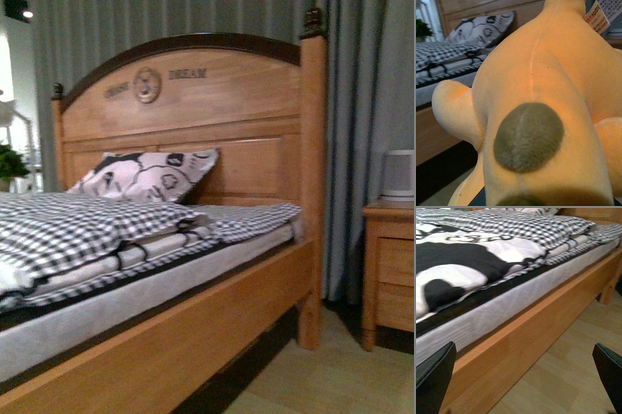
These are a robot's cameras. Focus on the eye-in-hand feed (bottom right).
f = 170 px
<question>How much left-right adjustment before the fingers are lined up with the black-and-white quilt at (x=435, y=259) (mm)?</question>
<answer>Best guess: 135 mm to the left.</answer>
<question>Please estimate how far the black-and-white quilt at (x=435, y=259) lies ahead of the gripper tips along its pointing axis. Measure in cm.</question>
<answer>Still 22.8 cm.</answer>
